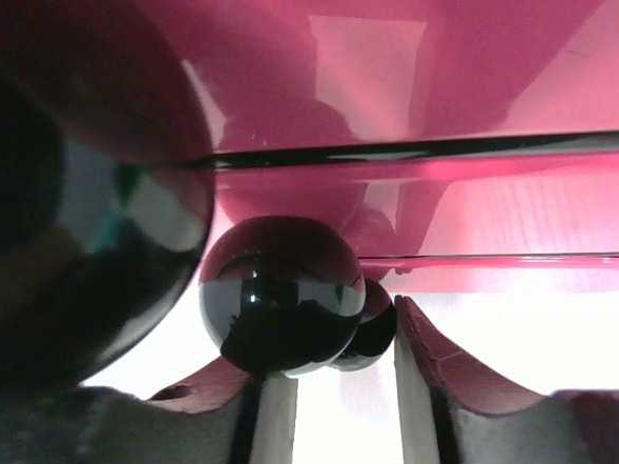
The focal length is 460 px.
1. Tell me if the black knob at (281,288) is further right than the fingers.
no
